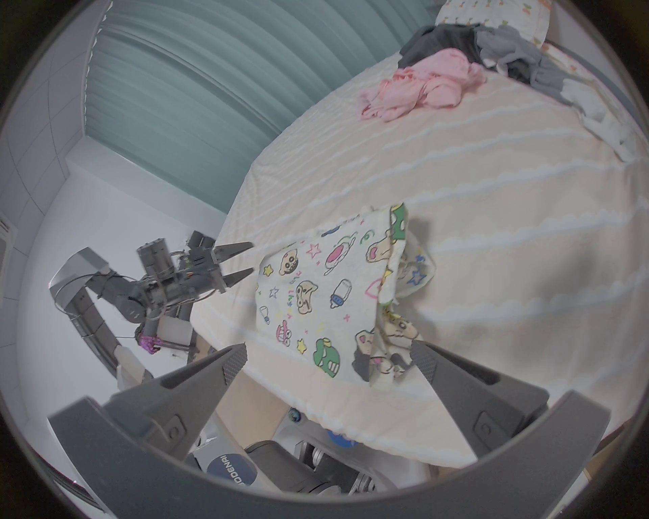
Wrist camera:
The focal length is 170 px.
1. Camera-to-point (285,356) range in cm?
27.9 centimetres
2. Camera-to-point (256,197) range in cm?
78.5 centimetres
3. Camera-to-point (433,283) range in cm?
17.5 centimetres
4. Camera-to-point (254,155) range in cm?
156.0 centimetres
5. Camera-to-point (247,109) range in cm?
112.3 centimetres
6. Camera-to-point (197,323) range in cm?
75.9 centimetres
